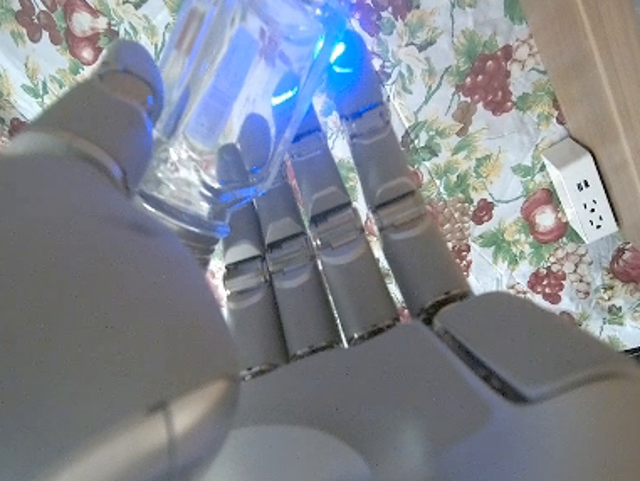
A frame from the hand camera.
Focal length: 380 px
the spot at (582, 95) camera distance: 49 centimeters
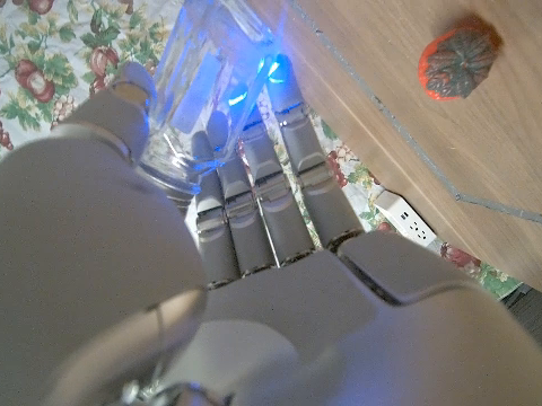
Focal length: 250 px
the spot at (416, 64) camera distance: 25 centimeters
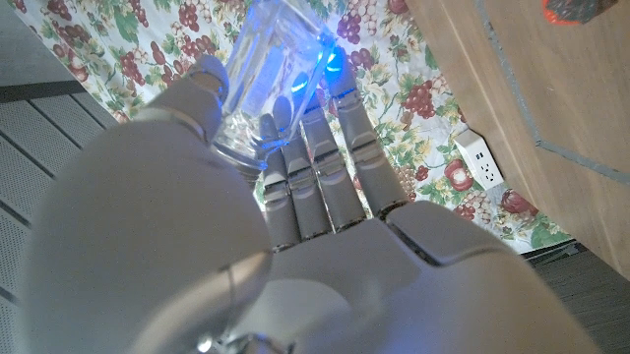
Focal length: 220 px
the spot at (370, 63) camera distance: 55 centimeters
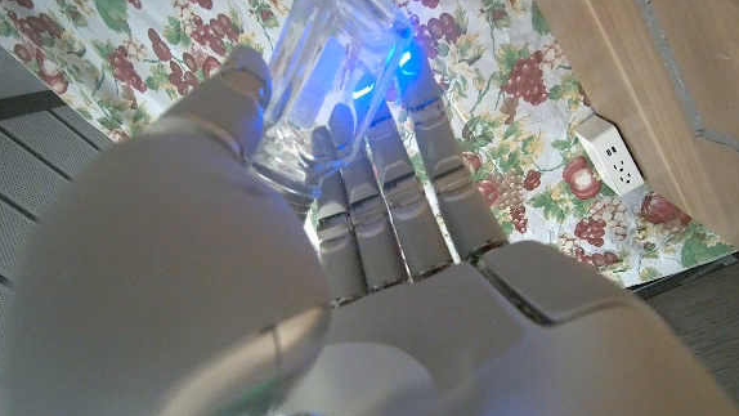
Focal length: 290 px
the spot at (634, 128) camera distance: 45 centimeters
